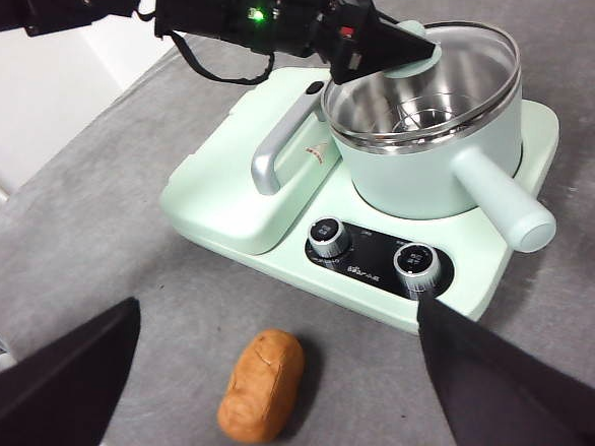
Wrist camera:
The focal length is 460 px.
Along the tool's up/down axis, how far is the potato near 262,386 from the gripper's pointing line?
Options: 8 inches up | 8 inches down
8 inches down
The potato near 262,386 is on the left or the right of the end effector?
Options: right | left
left
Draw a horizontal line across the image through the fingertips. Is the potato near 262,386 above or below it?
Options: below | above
below
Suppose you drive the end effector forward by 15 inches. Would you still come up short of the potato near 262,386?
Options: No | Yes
No
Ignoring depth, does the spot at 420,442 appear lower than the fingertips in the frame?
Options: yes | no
yes
